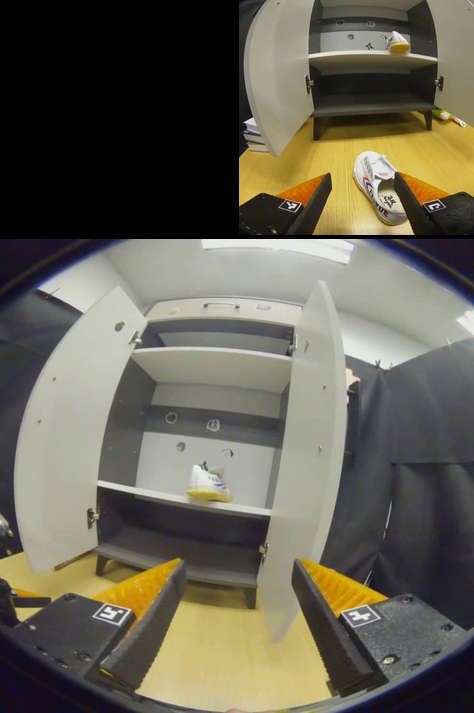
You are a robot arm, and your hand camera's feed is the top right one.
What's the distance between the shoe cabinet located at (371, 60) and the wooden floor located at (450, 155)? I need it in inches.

17.4 in

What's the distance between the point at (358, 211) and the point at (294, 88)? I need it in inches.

13.3 in

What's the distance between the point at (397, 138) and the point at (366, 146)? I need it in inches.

4.9 in

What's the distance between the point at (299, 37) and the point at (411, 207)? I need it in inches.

16.1 in

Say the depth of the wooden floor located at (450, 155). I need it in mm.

307 mm

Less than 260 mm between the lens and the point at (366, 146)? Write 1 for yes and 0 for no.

0

